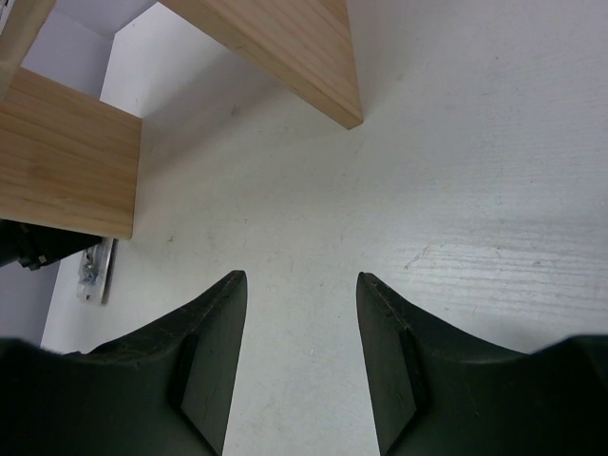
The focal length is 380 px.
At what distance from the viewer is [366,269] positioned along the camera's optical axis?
0.874 feet

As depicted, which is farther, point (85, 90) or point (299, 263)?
point (85, 90)

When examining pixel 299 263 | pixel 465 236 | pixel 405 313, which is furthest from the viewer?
pixel 299 263

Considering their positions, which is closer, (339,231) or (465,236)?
(465,236)

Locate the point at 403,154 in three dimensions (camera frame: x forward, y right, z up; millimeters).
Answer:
(265, 72, 51)

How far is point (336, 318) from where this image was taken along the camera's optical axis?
27.4cm

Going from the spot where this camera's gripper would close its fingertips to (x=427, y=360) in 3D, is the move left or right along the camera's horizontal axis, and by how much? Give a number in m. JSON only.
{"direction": "right", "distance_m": 0.024}

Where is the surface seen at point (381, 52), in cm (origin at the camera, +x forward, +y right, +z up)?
(29.7, 6.3, 13.9)

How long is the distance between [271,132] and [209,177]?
0.101 metres

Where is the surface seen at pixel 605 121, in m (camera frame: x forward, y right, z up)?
(0.190, 0.156, 0.054)

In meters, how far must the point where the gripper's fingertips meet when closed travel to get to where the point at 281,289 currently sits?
0.171

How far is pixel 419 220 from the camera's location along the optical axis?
247 millimetres

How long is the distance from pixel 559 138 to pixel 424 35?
0.418ft

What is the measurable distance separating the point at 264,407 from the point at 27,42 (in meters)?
0.291

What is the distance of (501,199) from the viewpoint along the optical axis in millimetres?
216

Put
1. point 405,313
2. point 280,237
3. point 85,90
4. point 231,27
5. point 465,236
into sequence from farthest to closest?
point 85,90 → point 280,237 → point 465,236 → point 231,27 → point 405,313

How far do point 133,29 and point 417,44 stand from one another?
0.639 m

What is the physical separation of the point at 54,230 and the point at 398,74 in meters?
0.487

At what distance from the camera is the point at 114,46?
2.499 ft

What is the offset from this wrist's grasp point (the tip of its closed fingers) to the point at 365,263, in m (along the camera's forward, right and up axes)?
(0.118, 0.048, -0.008)

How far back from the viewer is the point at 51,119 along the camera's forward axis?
0.482 metres

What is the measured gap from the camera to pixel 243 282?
143 mm

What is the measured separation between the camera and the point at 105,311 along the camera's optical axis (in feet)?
1.767

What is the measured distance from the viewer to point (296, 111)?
13.75 inches

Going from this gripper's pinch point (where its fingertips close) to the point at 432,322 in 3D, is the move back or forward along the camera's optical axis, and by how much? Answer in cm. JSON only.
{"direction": "back", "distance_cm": 6.0}

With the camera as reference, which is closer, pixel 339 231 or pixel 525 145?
pixel 525 145

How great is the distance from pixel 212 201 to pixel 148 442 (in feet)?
1.186
